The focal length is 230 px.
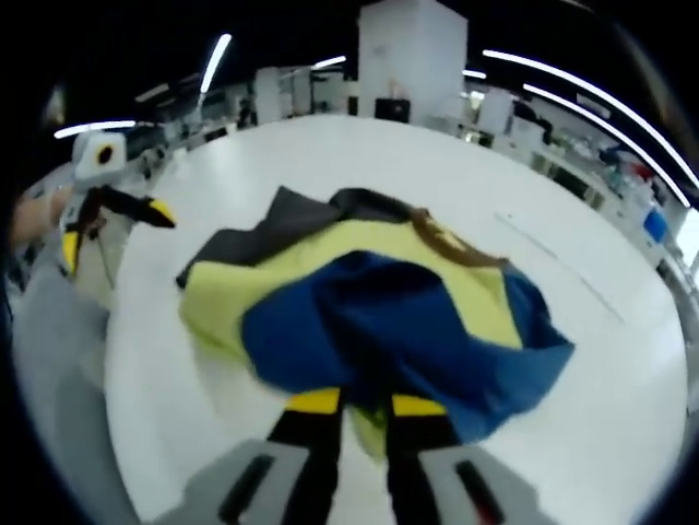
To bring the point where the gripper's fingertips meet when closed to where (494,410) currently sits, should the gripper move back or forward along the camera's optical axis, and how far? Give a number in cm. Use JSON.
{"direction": "back", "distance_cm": 2.0}

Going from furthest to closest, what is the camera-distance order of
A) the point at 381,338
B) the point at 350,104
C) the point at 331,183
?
the point at 350,104, the point at 331,183, the point at 381,338

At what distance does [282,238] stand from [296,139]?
67.5 cm

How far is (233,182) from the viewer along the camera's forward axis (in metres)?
0.412

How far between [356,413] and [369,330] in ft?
0.191

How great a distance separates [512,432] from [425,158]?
1.950 feet

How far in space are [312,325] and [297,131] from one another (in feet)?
3.284

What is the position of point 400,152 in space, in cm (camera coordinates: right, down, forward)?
(11.1, -34.7, 54.0)

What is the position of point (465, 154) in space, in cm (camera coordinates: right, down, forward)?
(34.4, -41.0, 60.0)

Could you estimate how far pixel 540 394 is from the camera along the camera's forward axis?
112 millimetres

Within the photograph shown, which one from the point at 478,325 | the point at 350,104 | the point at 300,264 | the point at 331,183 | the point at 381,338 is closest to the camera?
the point at 381,338

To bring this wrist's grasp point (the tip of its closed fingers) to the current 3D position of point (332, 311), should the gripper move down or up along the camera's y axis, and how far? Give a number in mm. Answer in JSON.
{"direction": "up", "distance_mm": 39}

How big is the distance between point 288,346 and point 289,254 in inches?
4.58

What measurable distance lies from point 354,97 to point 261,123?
3.253 m

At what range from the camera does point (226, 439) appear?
0.359 ft

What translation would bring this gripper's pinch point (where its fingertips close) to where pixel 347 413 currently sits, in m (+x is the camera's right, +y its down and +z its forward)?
(-0.018, 0.029, 0.002)

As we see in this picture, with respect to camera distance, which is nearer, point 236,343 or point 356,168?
point 236,343

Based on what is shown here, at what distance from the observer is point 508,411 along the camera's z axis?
10.8 cm

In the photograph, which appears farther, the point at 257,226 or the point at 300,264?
the point at 257,226

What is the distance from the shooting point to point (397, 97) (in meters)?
1.977

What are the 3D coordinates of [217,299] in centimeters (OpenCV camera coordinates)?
(-9.8, 1.2, 13.8)

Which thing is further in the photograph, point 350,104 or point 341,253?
point 350,104

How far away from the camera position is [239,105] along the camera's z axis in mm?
3521

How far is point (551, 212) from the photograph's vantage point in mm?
363

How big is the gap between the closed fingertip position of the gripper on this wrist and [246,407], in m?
0.095

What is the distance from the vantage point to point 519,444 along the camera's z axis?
10.3 centimetres

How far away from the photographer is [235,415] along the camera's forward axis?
0.404 ft
